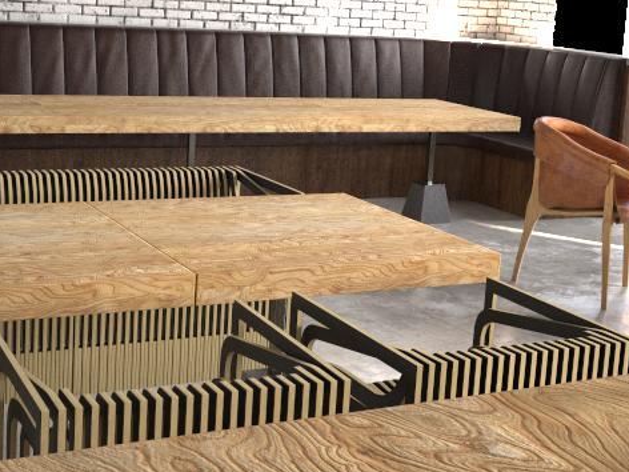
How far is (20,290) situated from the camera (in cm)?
293

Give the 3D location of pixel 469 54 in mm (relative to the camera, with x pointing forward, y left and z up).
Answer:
(9117, -1209, 1416)

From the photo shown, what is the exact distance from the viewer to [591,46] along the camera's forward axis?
952 cm

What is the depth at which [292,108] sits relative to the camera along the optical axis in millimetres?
7215

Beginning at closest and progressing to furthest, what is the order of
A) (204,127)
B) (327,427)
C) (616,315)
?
(327,427)
(616,315)
(204,127)

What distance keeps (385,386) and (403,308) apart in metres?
2.49

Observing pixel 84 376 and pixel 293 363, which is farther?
pixel 84 376

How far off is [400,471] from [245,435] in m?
0.18

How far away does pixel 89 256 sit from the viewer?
3.27 meters

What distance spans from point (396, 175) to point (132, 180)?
4.06 meters

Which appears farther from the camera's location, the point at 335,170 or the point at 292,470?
the point at 335,170

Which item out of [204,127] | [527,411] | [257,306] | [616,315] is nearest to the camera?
[527,411]

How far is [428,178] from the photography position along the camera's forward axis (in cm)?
786

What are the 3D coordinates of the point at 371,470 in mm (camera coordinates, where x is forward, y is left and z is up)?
(1264, -60, -247)

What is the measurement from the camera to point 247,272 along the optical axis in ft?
10.6

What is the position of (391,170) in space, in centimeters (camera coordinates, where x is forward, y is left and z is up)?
(862, -56, 48)

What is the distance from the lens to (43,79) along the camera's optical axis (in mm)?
7748

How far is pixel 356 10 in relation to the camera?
30.6ft

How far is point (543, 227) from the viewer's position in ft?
26.0

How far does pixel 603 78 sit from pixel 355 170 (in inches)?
73.2

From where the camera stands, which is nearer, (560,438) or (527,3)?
(560,438)

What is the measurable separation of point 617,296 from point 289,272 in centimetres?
340

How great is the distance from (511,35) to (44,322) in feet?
21.2
